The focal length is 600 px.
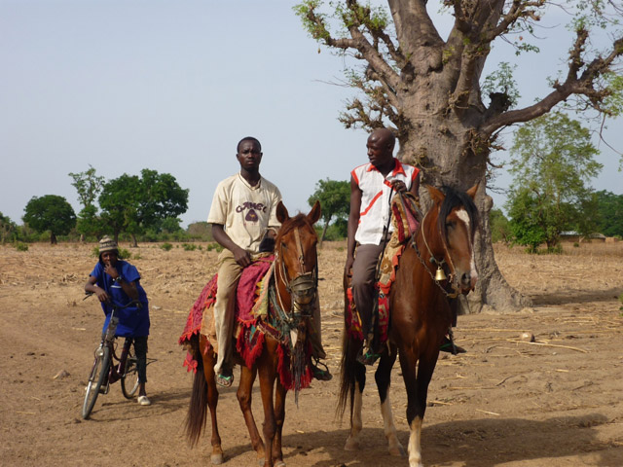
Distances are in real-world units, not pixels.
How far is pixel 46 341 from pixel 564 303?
12.3 meters

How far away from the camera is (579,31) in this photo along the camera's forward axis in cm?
1237

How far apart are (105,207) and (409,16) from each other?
152 ft

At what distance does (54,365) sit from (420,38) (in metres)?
10.1

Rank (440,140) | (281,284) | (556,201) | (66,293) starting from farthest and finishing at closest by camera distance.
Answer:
(556,201) → (66,293) → (440,140) → (281,284)

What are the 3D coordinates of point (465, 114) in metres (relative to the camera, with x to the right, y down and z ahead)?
(3.41, -2.64, 13.36)

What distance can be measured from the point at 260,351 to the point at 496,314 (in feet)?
31.3

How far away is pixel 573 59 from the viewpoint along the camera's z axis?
12.5m

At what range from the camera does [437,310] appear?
512cm

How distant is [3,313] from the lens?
14609mm

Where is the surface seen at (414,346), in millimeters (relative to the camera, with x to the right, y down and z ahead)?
(871, 962, 5121)

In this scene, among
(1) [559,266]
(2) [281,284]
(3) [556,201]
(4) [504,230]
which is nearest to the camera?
(2) [281,284]

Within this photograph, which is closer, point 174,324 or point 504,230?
point 174,324

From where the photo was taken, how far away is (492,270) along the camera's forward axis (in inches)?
553

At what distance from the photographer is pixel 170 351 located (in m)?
10.9

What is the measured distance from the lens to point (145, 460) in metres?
5.57

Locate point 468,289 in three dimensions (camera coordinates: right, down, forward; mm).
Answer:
(1199, 427, 4605)

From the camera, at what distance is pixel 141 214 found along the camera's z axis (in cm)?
5662

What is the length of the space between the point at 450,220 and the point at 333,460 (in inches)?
98.0

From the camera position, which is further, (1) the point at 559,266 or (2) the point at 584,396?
(1) the point at 559,266

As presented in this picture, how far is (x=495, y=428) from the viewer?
618 centimetres

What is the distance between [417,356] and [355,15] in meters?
10.2

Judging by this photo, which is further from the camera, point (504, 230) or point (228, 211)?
point (504, 230)
